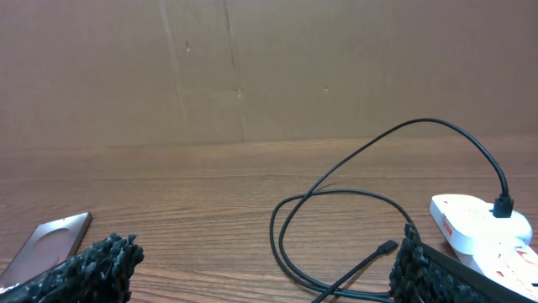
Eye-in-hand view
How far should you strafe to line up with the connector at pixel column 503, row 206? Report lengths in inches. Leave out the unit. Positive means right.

9.0

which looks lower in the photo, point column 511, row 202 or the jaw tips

the jaw tips

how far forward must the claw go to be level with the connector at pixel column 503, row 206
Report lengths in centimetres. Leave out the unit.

14.5

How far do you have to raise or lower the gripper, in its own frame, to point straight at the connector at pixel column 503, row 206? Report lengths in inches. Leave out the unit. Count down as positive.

3.4

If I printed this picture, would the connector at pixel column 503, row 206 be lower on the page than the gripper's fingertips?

no

